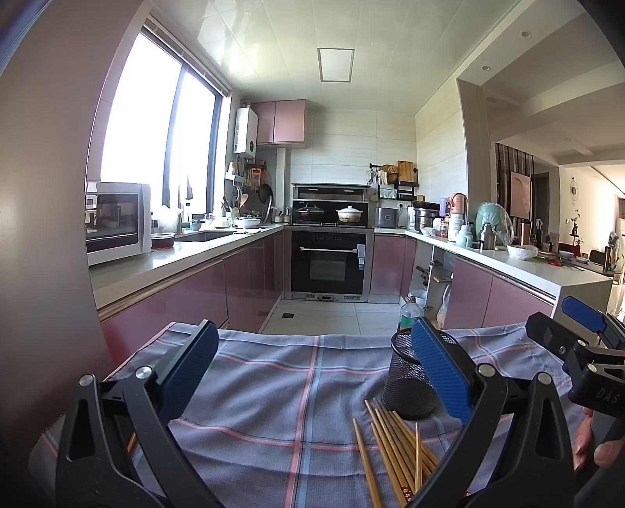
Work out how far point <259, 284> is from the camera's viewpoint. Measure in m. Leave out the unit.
1.69
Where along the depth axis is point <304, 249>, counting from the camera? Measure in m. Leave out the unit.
2.43
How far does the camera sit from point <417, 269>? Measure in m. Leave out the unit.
2.06
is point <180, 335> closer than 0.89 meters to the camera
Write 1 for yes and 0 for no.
1
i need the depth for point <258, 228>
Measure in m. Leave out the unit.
1.87
